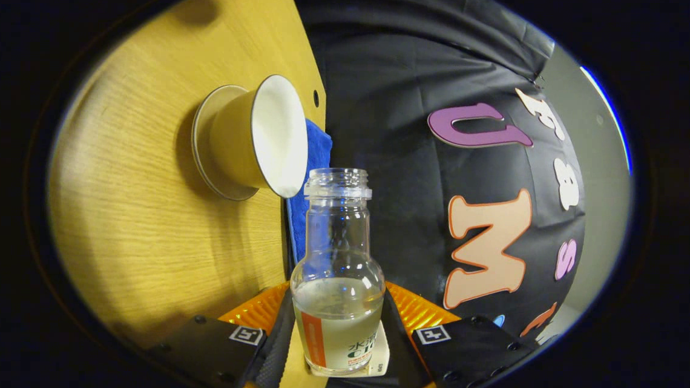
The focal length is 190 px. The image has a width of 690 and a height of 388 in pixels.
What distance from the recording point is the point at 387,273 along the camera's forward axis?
0.429 m

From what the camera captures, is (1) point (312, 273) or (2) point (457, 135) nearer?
(1) point (312, 273)

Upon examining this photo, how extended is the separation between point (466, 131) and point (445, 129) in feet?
0.289

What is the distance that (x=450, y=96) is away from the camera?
1.536 feet

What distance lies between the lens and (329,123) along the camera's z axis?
0.575 metres

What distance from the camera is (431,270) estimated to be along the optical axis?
0.408 metres

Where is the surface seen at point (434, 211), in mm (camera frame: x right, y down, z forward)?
(242, 50, 451)

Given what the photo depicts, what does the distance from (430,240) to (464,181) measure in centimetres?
22.6

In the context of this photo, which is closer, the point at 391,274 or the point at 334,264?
the point at 334,264

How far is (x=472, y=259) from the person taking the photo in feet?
1.280

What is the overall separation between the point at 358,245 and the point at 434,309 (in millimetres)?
72

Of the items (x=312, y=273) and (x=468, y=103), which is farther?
(x=468, y=103)

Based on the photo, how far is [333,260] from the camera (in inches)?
3.95

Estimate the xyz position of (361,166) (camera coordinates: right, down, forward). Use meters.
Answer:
(0.047, -0.088, 0.519)

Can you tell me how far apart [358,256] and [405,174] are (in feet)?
1.417

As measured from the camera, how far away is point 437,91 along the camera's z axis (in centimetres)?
47.5

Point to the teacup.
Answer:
[261, 137]

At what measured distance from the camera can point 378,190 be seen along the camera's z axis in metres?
0.492

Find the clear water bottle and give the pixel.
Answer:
(338, 258)
